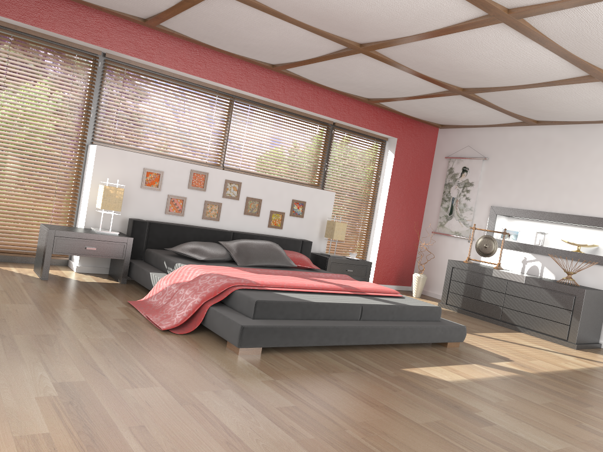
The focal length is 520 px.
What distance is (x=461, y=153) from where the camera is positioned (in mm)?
7255

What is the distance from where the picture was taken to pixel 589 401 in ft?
11.2

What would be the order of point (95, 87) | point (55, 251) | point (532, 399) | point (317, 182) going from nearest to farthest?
point (532, 399), point (55, 251), point (95, 87), point (317, 182)

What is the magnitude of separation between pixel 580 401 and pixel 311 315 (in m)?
1.82

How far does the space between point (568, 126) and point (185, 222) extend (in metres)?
4.51

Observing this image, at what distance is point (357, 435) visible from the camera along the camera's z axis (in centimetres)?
227

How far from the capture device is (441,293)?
7264mm

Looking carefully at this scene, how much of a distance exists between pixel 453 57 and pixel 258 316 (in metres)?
2.59

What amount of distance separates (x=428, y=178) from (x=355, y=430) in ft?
19.0

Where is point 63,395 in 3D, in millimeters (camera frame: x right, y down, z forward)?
(-991, 707, 2172)

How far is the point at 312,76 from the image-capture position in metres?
5.66

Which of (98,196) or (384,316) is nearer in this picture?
(384,316)

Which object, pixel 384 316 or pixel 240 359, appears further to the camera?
pixel 384 316

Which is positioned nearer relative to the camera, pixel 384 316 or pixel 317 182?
pixel 384 316

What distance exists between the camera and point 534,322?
5565 millimetres

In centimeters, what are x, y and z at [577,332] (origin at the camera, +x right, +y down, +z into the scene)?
(275, 106, 520)

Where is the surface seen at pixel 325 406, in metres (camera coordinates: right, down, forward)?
(0.12, 0.88, 2.54)

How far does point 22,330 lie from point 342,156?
4.80m

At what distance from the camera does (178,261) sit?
14.7 feet

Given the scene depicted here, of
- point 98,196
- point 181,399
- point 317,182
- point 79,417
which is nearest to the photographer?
point 79,417

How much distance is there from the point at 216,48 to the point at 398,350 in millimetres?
3375

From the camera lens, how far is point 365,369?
10.8 ft

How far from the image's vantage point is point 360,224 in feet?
23.7
